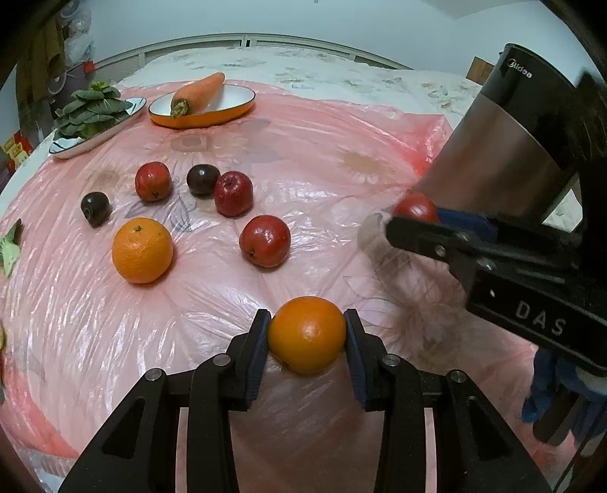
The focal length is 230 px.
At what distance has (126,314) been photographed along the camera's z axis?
0.110m

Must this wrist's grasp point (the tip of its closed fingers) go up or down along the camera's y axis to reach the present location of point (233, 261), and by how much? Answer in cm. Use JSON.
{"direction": "up", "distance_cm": 3.1}

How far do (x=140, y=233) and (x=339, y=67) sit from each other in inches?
38.68

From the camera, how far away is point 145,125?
233mm

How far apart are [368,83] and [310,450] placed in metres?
0.887

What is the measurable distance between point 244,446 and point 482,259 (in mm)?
135

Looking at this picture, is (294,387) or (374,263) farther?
(374,263)

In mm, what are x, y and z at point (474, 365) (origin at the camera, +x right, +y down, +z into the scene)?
(131, 85, 128)

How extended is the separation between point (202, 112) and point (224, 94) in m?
0.098

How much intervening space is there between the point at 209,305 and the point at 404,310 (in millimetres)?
126

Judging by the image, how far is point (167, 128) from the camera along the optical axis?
9.31 inches

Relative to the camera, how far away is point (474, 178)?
0.164 meters

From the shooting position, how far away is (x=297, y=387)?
0.356 ft

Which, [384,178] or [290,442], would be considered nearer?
[290,442]

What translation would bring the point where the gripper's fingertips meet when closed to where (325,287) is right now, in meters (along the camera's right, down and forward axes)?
(0.013, -0.015, 0.015)

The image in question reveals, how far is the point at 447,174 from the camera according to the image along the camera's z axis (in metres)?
0.193

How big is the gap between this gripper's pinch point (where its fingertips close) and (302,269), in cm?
3.3

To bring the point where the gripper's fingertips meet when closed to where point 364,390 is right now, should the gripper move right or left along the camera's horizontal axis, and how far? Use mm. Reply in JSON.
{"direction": "right", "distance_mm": 20}

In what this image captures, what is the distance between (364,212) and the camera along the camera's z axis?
0.643 ft

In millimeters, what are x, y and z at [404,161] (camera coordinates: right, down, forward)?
(138, -131, 284)

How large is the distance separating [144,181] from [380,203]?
0.214 meters

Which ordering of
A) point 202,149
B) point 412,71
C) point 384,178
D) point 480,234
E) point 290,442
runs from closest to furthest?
point 290,442 → point 480,234 → point 202,149 → point 384,178 → point 412,71

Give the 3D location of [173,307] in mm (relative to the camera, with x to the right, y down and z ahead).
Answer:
(-79, 31, 122)

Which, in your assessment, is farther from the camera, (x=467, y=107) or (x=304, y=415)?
(x=467, y=107)

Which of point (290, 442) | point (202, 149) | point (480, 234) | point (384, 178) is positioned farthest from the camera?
point (384, 178)

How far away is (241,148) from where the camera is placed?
8.64 inches

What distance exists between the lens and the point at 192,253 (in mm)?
147
